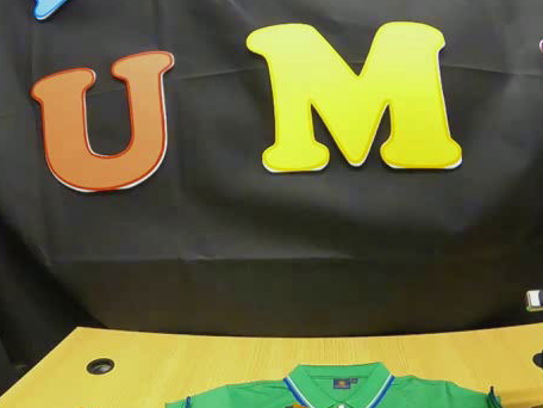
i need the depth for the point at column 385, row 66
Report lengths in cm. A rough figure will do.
approximately 61 cm
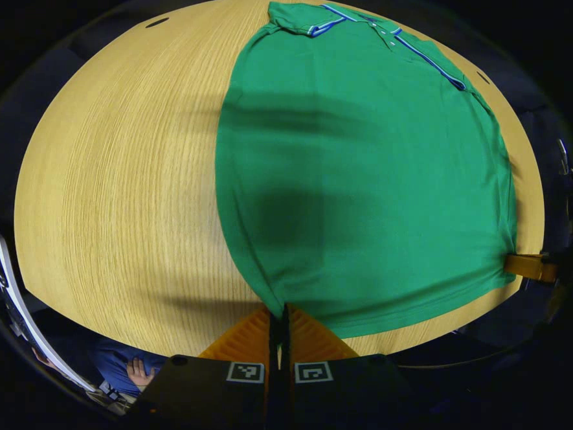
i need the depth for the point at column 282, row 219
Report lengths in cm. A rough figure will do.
approximately 14 cm
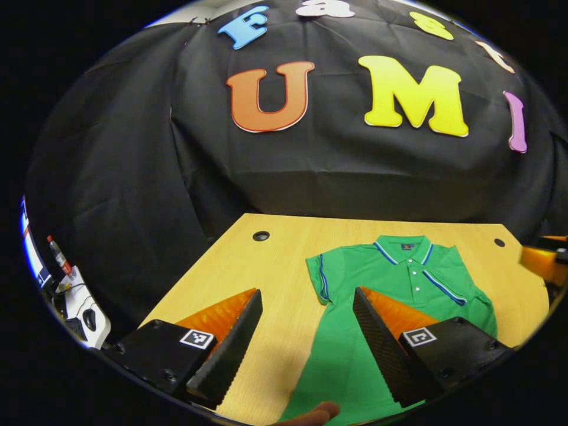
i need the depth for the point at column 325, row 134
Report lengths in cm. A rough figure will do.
approximately 51 cm
